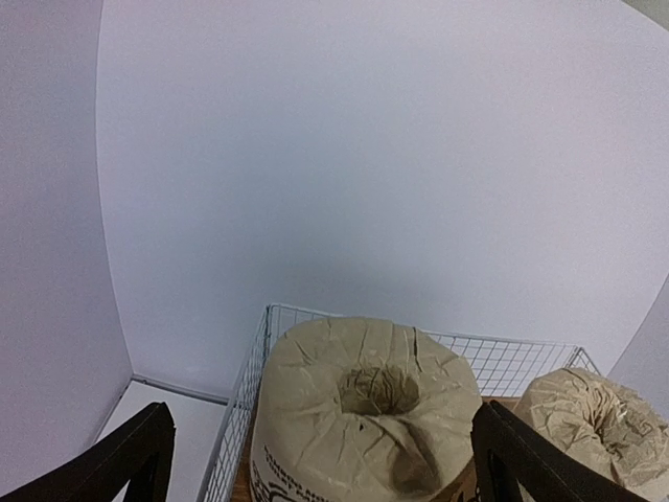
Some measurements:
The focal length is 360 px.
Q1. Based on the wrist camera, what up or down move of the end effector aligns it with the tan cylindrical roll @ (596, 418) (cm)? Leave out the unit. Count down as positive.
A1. 5.3

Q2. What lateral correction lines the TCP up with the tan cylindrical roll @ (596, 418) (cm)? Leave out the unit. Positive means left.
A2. -14.4

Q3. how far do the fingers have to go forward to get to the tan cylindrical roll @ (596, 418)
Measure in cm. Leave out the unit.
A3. 2.2

